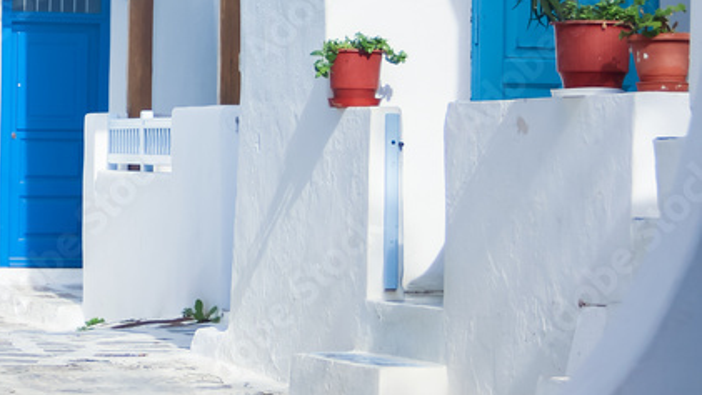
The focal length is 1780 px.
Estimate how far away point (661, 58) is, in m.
7.324
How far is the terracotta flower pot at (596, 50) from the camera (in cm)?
757.8
